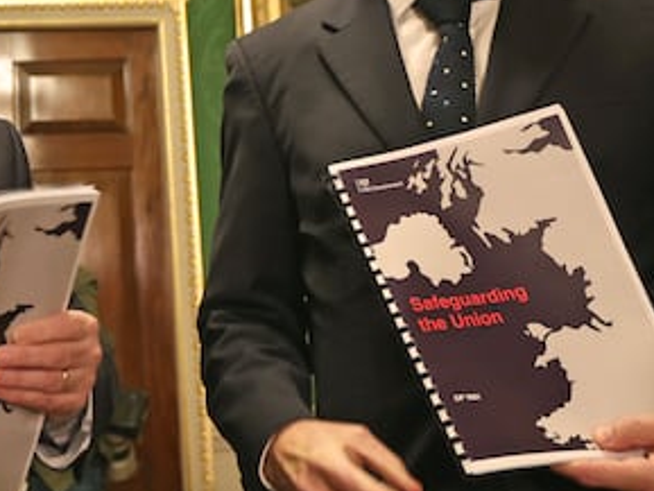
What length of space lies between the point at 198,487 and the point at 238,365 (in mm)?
4093

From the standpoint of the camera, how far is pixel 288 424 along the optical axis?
1.34 meters

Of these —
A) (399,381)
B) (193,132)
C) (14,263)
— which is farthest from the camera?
(193,132)

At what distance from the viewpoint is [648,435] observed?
1235mm

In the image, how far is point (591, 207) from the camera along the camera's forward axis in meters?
1.28

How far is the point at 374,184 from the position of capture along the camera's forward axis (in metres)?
1.29

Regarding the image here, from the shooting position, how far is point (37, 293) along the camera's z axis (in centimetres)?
125

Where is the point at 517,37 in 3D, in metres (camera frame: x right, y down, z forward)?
(0.23, -0.26, 1.48)

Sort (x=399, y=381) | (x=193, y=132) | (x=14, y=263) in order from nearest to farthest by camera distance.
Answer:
(x=14, y=263)
(x=399, y=381)
(x=193, y=132)

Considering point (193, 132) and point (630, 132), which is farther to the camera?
point (193, 132)

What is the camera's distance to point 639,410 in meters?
1.28

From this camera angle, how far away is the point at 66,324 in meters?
1.29

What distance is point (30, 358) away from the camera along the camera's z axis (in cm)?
125

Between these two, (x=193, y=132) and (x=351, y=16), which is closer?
(x=351, y=16)

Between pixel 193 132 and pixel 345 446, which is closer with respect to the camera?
pixel 345 446

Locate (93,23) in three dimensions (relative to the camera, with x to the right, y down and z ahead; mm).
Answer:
(-1131, -1084, 5493)

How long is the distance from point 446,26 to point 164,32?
4205mm

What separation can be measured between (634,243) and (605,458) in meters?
0.29

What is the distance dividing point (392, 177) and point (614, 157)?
285mm

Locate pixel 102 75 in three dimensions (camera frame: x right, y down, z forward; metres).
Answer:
(-1.09, -0.83, 5.54)

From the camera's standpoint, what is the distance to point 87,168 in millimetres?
5478

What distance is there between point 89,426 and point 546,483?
619mm

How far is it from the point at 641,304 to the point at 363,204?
300 millimetres
